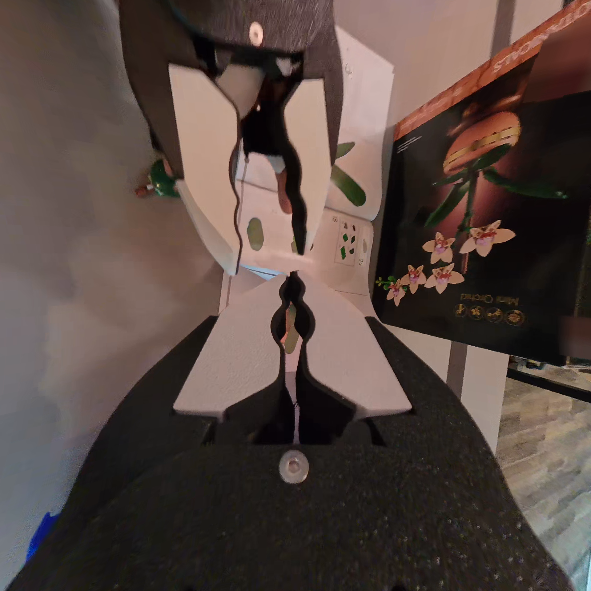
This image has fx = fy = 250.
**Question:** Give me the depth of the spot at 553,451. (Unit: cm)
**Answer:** 230.2cm

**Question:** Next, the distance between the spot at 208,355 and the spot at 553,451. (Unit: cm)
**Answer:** 358.7cm

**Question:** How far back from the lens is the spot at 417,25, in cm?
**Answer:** 32.6cm

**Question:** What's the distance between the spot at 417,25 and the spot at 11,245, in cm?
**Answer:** 50.9cm

